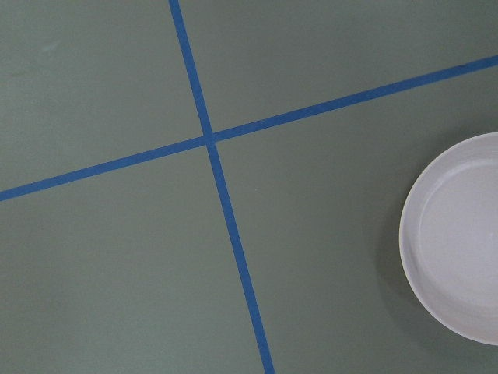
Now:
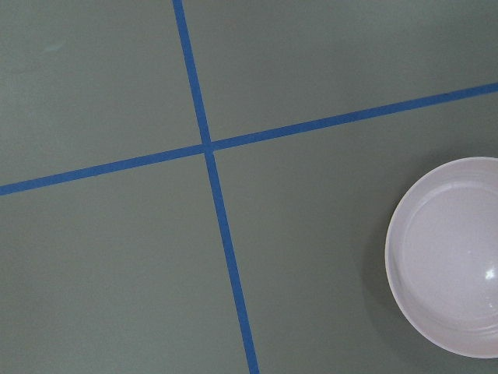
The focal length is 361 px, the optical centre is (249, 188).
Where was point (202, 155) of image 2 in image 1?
[204, 147]
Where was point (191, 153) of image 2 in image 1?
[193, 146]
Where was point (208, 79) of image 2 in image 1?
[206, 67]
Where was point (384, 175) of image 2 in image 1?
[396, 157]
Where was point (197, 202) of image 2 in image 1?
[201, 196]
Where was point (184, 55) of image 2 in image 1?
[180, 45]
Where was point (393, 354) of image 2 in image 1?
[412, 343]
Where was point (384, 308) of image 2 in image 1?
[401, 297]
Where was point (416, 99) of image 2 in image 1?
[428, 74]
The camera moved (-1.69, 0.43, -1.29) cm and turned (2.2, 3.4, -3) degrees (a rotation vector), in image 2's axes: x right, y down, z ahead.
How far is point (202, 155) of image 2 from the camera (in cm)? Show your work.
Same point in image 1: (204, 147)
Lens distortion: small
Without the rotation = (204, 147) rotated by (-2.2, -3.4, 3) degrees = (184, 158)
Shift in x = 184 - 202 = -18 px
Pixels from centre = 184 - 249 = -65 px
Depth = (focal length * move right - pixels from centre * move ahead) / shift = (361 * (-1.69) - (-65) * (-1.29)) / (-18) = (-610.09 - 83.85) / (-18) = -693.94 / (-18) = 38.6 cm
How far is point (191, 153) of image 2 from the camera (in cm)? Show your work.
Same point in image 1: (193, 146)
Lens distortion: small
Without the rotation = (193, 146) rotated by (-2.2, -3.4, 3) degrees = (173, 156)
Shift in x = 173 - 191 = -18 px
Pixels from centre = 173 - 249 = -76 px
Depth = (focal length * move right - pixels from centre * move ahead) / shift = (361 * (-1.69) - (-76) * (-1.29)) / (-18) = (-610.09 - 98.04) / (-18) = -708.13 / (-18) = 39.3 cm
